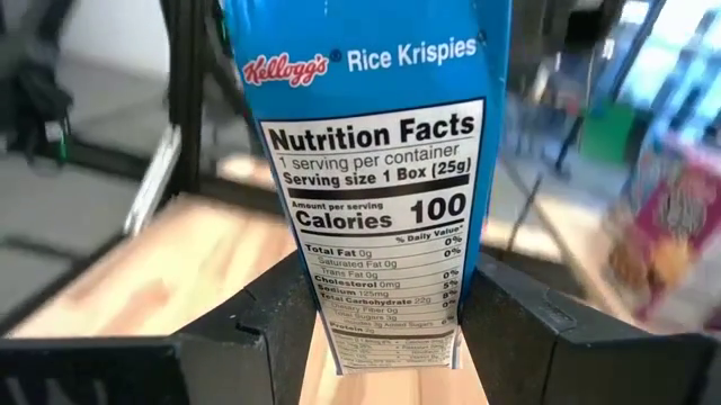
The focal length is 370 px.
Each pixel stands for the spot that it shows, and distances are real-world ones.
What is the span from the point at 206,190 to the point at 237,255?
15.2cm

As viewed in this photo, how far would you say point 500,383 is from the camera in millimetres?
77

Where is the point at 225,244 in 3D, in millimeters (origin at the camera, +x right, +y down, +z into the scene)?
(-180, 63, 496)

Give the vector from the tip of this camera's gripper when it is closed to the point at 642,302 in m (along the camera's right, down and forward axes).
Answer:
(0.217, 0.065, 0.179)

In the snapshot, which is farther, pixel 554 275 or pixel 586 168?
pixel 586 168

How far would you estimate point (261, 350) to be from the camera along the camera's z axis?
59 millimetres

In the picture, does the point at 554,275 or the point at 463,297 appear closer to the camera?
the point at 463,297

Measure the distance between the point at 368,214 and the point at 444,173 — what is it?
17 mm

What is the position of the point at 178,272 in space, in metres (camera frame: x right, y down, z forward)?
(-0.213, 0.088, 0.429)

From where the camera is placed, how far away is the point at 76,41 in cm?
343.3

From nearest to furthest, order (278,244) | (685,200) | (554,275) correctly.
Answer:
(685,200) → (278,244) → (554,275)

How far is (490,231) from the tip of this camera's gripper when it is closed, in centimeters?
60.9

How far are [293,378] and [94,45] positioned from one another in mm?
4454

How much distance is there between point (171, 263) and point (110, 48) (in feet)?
13.08

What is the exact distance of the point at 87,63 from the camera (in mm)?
3601

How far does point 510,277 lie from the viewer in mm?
80

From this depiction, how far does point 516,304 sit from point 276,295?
0.05 meters

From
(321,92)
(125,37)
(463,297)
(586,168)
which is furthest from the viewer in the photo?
(586,168)

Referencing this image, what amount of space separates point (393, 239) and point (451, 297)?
25 mm

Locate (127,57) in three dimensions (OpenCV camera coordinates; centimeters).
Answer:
(-221.8, -135.2, 347.4)

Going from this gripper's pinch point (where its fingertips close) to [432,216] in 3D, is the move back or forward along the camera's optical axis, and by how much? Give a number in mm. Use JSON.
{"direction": "back", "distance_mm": 34}

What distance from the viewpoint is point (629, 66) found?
12.488 ft

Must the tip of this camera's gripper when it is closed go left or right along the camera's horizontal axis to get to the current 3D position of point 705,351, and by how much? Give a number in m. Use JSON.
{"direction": "right", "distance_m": 0.024}

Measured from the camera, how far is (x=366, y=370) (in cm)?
11.1

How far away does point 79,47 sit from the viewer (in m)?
3.46

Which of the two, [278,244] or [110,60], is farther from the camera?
[110,60]

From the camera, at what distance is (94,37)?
341.1 centimetres
